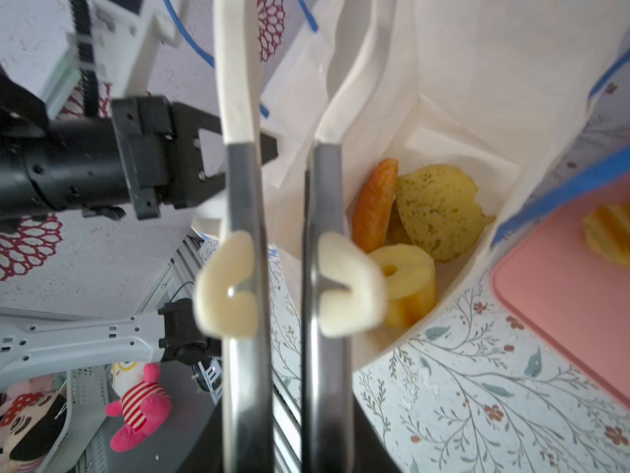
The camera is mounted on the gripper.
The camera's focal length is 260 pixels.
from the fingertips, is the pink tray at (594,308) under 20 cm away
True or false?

false

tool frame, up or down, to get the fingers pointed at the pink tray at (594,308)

down

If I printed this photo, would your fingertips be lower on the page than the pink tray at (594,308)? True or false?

true

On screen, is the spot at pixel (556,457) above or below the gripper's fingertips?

below

